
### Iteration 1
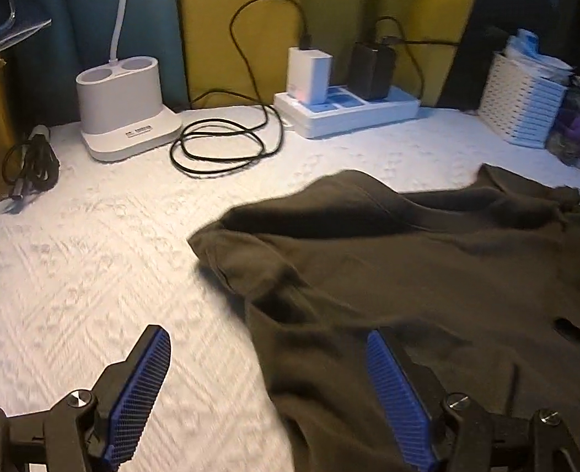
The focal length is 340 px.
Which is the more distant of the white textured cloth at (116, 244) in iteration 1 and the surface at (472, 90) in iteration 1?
the surface at (472, 90) in iteration 1
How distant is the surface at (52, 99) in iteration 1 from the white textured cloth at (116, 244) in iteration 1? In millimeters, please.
roughly 235 mm

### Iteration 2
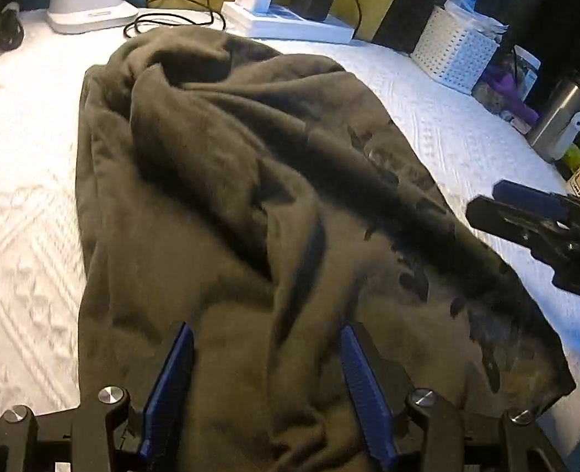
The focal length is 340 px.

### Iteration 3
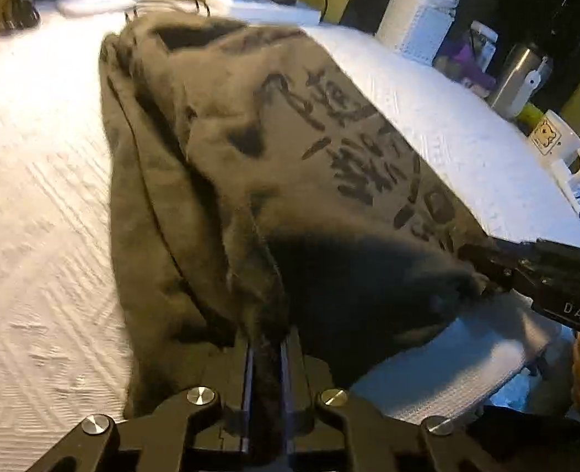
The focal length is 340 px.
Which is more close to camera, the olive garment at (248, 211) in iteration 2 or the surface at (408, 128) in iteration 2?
the olive garment at (248, 211) in iteration 2

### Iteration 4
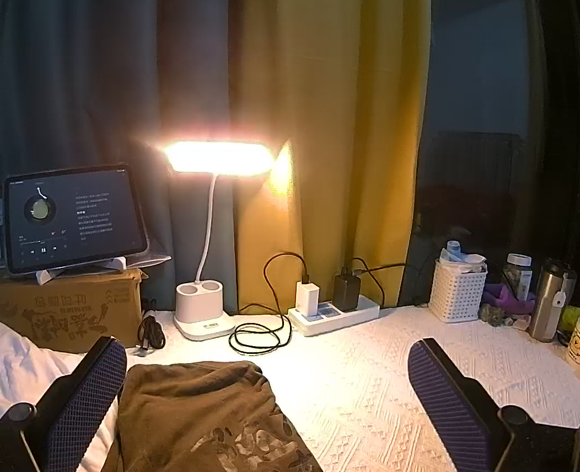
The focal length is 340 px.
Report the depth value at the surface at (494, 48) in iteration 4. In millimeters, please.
roughly 798 mm
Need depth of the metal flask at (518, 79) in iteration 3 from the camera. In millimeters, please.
roughly 461 mm
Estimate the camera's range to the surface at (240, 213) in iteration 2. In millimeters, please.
roughly 138 mm
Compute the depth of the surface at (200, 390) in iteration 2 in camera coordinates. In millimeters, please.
roughly 101 mm
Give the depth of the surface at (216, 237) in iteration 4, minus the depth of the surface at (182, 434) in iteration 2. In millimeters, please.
517 mm
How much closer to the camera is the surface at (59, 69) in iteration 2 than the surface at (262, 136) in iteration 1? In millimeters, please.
128 mm
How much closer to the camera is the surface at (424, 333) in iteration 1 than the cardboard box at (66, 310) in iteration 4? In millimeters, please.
245 mm
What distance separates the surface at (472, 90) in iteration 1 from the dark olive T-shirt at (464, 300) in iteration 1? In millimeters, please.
roughly 390 mm
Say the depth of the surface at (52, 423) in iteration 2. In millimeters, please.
roughly 61 mm
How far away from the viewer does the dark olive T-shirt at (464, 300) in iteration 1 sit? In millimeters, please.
roughly 212 mm
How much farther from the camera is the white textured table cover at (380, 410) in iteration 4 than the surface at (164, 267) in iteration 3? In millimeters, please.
289 mm
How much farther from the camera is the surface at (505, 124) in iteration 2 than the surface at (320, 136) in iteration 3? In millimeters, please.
282 mm
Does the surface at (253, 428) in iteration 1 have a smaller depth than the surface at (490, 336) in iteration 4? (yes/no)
yes
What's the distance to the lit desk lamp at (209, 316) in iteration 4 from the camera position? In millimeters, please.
roughly 619 mm
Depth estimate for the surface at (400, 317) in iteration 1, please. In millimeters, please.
roughly 188 mm
